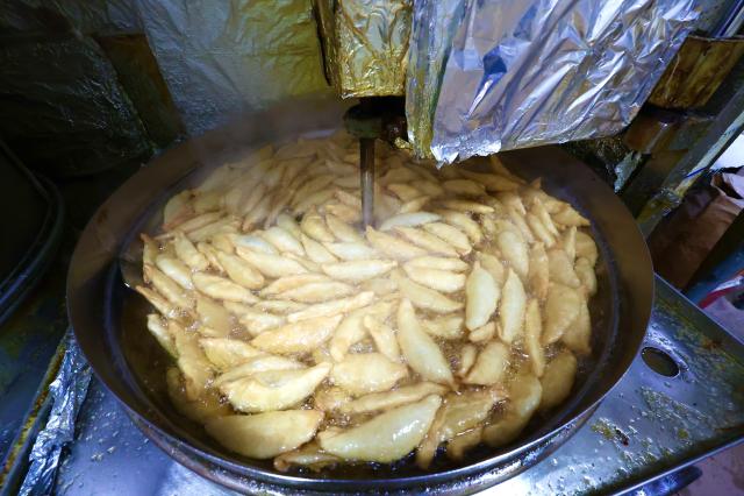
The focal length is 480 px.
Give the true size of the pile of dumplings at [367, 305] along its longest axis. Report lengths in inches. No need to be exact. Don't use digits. Twenty-three inches.
